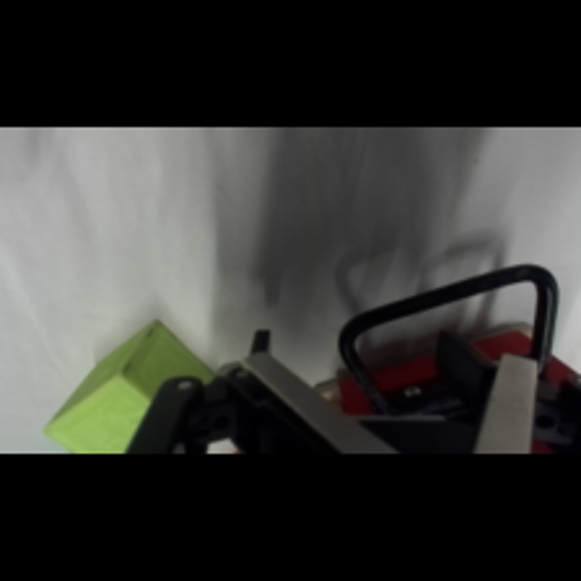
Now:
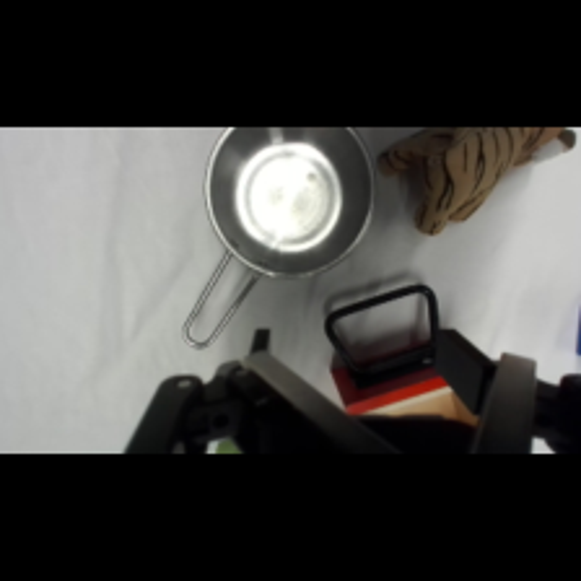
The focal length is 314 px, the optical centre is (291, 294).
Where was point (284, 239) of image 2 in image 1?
out of view
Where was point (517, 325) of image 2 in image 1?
out of view
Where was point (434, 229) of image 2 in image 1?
out of view
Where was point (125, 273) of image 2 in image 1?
out of view
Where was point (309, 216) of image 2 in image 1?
out of view
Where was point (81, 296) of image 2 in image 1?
out of view
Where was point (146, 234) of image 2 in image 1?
out of view
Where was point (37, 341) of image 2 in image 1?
out of view
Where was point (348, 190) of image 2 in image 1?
out of view
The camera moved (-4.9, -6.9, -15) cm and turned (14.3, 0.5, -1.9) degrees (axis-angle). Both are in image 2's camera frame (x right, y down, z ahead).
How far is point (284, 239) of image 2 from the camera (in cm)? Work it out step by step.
In image 1: out of view, so can't triangulate
Depth by eye ~ 29.6 cm
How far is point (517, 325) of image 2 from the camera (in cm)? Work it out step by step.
In image 1: out of view, so can't triangulate
Depth by eye ~ 33.0 cm
